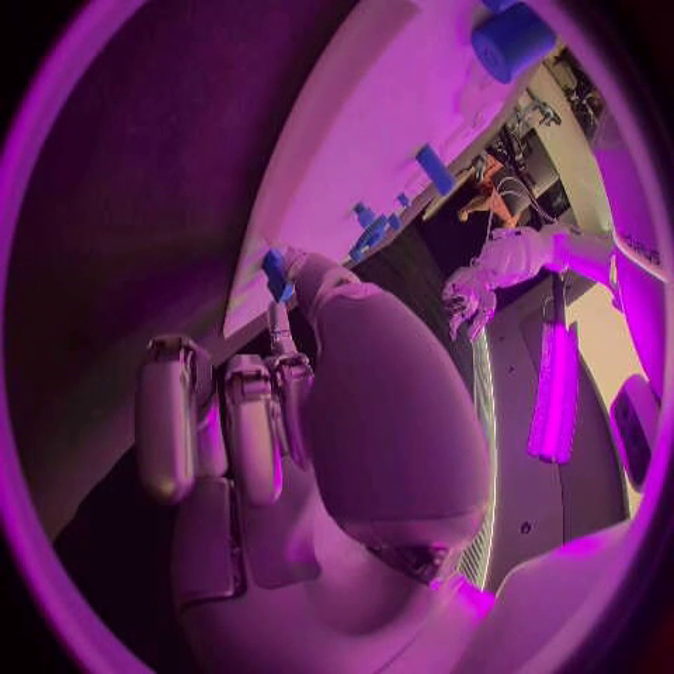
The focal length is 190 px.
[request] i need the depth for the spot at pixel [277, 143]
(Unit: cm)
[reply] 6
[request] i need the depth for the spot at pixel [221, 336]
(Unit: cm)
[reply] 18
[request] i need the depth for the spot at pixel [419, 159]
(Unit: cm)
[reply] 12
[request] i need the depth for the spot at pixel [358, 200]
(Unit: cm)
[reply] 13
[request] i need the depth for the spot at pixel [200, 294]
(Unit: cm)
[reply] 10
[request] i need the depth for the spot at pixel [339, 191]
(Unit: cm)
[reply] 10
